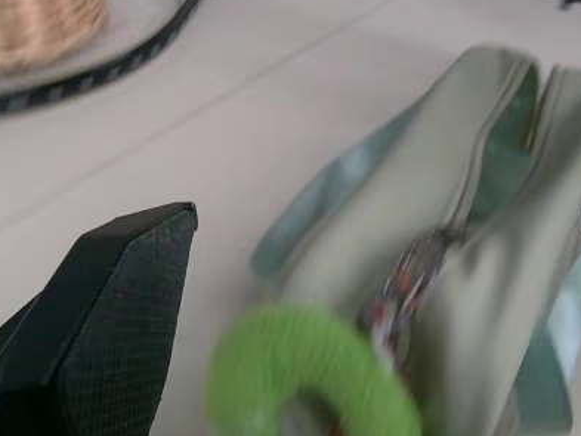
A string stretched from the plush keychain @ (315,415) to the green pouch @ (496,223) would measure 79 millimeters.
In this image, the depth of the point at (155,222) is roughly 89 millimeters.
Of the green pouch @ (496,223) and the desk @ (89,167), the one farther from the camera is the desk.
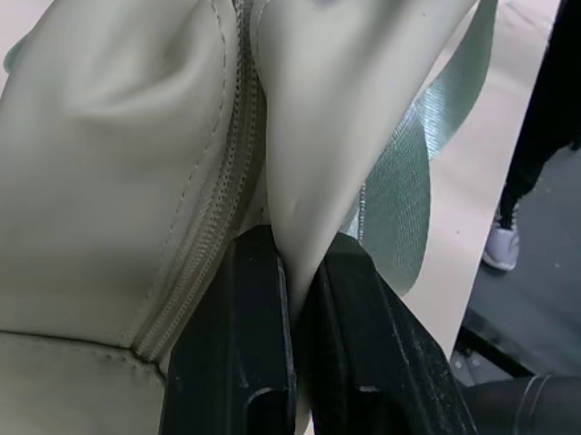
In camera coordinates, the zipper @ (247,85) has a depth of 96 millimeters.
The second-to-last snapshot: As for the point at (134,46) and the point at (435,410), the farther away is the point at (134,46).
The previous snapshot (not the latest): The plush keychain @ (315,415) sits 160 millimeters from the camera.
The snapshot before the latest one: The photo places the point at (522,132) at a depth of 231 millimeters.
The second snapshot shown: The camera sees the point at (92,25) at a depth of 95 millimeters.
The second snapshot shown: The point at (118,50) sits 98 millimeters from the camera.
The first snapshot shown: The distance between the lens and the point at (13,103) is 456 millimeters.
